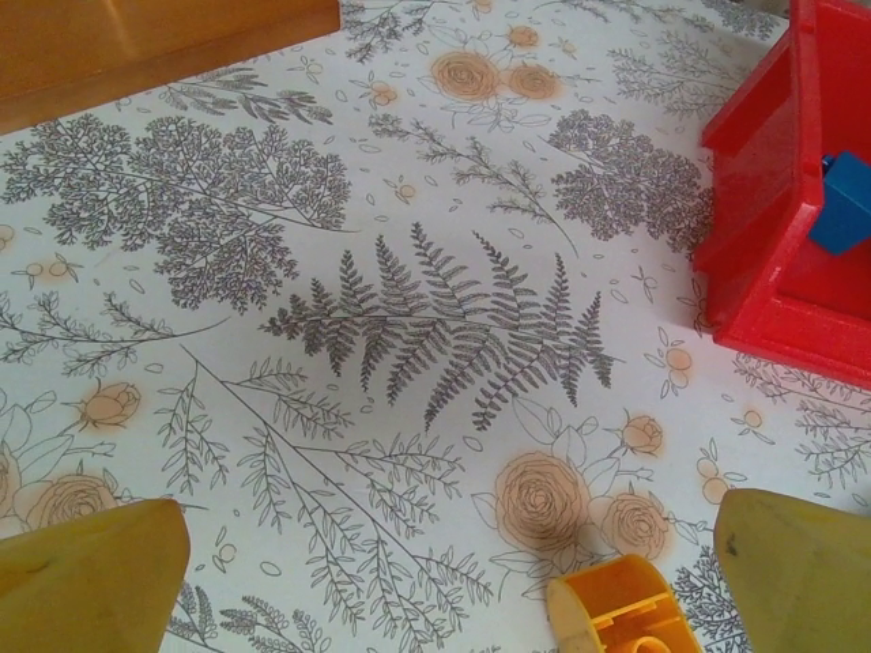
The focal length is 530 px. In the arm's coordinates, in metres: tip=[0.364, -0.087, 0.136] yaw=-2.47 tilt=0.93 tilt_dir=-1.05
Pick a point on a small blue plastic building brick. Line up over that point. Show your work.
Small blue plastic building brick: at (841, 225)
Going straight down, the gripper lands at: (388, 557)
Error right in the picture ≈ 0.233 m
Error up in the picture ≈ 0.161 m
Picture right, in the arm's axes = (cos(yaw), sin(yaw)) = (cos(-2.47), sin(-2.47)) = (-0.783, -0.622)
Picture up, in the arm's axes = (-sin(yaw), cos(yaw)) = (0.622, -0.783)
Move = error right × picture right + error up × picture up = 0.233 × (-0.783, -0.622) + 0.161 × (0.622, -0.783) = (-0.082, -0.271) m
New position = tip + move = (0.364, -0.087) + (-0.082, -0.271) = (0.282, -0.358) m
Length of the move = √((-0.082)² + (-0.271)²) = 0.283 m
Lined up to begin with (within 0.02 m)? 0.283 ≥ 0.02, so no
